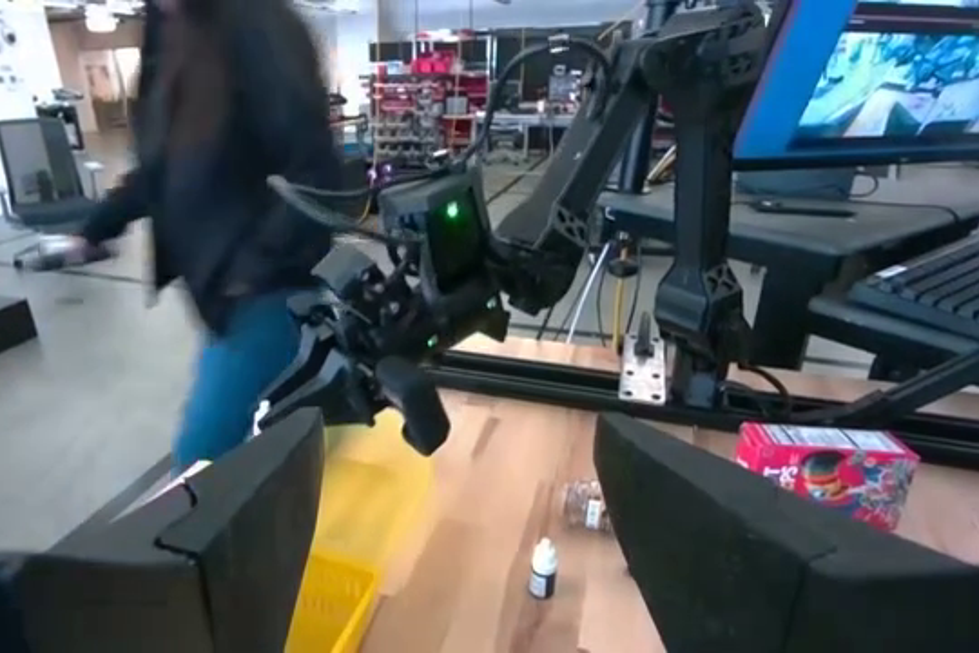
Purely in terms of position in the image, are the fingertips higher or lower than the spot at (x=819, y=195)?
The fingertips are lower in the image.

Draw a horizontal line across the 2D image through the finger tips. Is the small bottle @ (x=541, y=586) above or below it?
The small bottle @ (x=541, y=586) appears below the finger tips in the 2D image.

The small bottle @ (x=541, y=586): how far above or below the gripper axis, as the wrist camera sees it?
Roughly 27.2 cm down.

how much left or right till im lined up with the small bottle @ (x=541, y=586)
For the small bottle @ (x=541, y=586): 8.8 cm to the right.

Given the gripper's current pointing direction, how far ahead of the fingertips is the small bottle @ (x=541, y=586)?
Around 24.9 cm to go.

